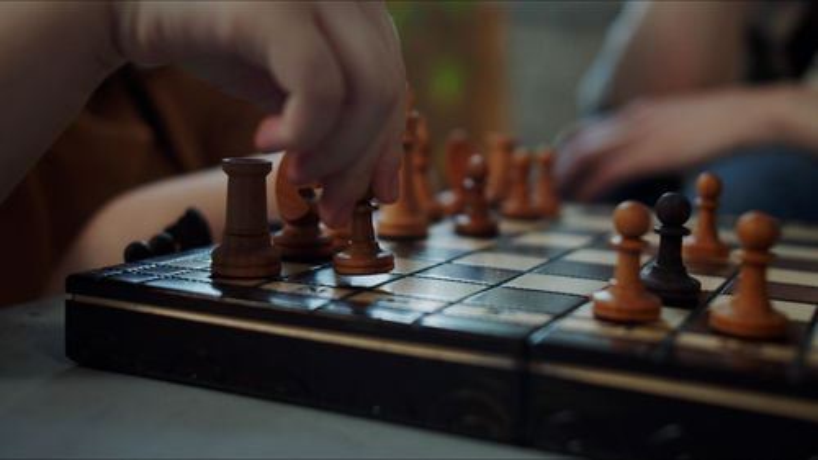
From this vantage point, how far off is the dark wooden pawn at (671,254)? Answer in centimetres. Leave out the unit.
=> 52.1
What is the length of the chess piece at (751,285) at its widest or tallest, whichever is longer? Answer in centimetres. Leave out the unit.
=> 4.7
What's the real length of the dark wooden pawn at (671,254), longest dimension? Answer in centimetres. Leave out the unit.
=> 4.7
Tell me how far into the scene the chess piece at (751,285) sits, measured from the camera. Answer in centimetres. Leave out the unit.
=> 46.8
